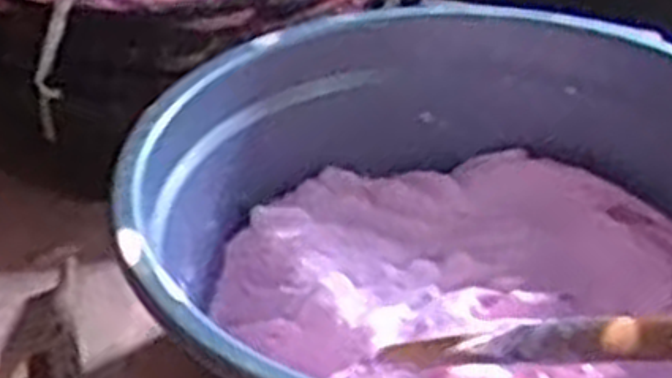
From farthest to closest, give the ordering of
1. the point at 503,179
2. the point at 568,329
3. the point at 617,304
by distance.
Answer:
the point at 503,179 > the point at 617,304 > the point at 568,329

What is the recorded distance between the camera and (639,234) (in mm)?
827

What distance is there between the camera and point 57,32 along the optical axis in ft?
3.111

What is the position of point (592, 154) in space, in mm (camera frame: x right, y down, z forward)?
(178, -24, 872)

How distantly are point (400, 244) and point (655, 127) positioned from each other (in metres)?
0.187

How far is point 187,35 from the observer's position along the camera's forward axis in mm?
959

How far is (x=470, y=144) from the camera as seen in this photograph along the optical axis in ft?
2.979

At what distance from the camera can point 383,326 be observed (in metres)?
0.768

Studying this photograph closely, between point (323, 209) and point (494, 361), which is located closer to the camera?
point (494, 361)

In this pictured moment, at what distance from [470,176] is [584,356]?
0.835ft

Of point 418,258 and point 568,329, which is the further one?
point 418,258

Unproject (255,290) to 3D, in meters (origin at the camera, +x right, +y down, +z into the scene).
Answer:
(-0.053, 0.067, 0.811)

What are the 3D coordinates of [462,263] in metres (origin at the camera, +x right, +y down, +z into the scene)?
(0.084, 0.049, 0.821)

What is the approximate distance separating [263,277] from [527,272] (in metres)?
0.173

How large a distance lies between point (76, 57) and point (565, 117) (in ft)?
1.218

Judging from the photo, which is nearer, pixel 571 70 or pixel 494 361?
pixel 494 361

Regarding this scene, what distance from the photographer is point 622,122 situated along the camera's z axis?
33.54 inches

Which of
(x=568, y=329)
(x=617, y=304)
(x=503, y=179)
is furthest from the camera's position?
(x=503, y=179)

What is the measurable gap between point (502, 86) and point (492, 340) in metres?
0.241

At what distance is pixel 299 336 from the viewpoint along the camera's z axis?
30.82 inches

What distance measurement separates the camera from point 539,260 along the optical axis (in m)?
0.821

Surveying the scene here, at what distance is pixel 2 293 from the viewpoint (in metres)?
0.888

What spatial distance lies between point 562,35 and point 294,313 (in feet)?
0.855
